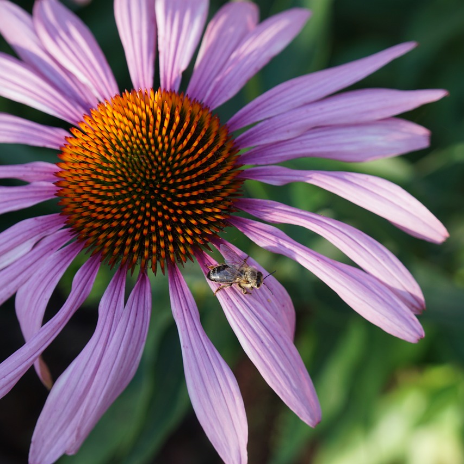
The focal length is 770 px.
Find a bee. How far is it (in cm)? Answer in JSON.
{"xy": [236, 273], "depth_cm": 12.8}
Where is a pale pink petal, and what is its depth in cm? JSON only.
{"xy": [338, 113], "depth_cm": 13.1}
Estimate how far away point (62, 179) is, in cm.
14.7
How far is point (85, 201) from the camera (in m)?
0.14
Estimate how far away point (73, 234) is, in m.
0.14
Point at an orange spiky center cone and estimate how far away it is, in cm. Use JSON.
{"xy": [147, 179], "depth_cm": 14.0}
